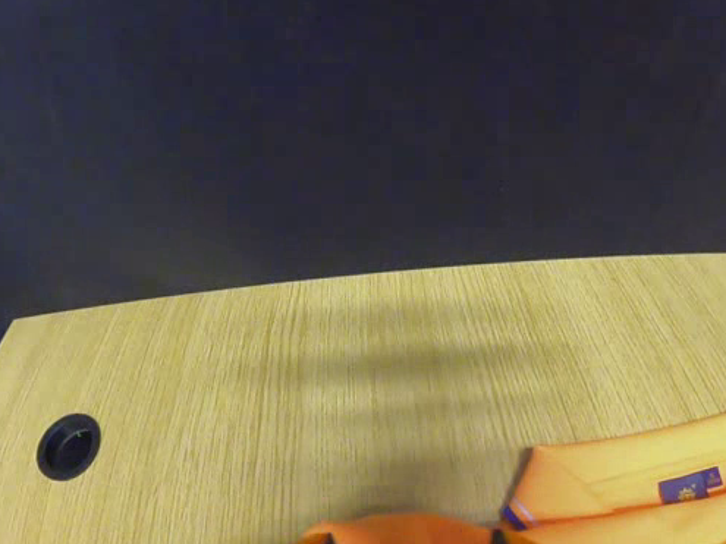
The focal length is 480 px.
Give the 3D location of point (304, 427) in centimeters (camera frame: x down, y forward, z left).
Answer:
(10.3, 26.2, 3.7)

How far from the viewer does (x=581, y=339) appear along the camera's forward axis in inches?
11.43

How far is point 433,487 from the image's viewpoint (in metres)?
0.217

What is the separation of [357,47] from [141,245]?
21.8 centimetres

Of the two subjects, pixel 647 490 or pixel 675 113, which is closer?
pixel 647 490

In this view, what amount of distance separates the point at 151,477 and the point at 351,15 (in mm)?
310

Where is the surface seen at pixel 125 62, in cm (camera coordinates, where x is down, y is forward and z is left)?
(-13.5, 21.0, 13.2)

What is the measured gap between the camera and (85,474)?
24.5 centimetres

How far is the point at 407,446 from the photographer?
0.242 metres

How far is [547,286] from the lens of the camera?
1.099 ft

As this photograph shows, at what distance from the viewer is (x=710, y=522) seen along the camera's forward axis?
0.150 meters

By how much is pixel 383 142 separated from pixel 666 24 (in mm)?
186

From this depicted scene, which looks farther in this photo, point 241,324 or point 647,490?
point 241,324

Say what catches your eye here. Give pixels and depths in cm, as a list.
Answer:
- wooden table (238, 379): 30.3 cm

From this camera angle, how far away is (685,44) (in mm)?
194

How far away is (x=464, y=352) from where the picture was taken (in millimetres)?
298

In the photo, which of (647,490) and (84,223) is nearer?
(647,490)

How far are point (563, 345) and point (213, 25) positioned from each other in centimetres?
30.4
